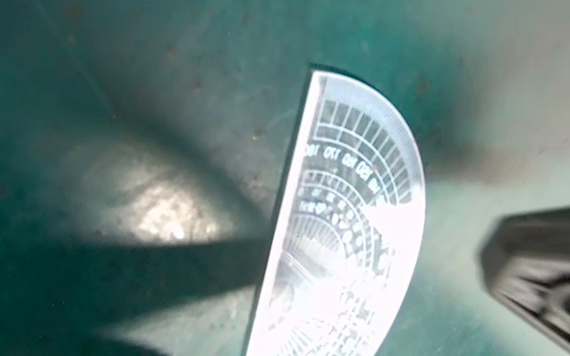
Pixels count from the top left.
**Distance, the surface at (184, 197) to the surface at (277, 327)?**
4.4 cm

**I wonder if the surface at (118, 173) is further away from the camera than the surface at (298, 177). True or false?**
false

**please estimate depth for the surface at (129, 238)**
7.9 cm

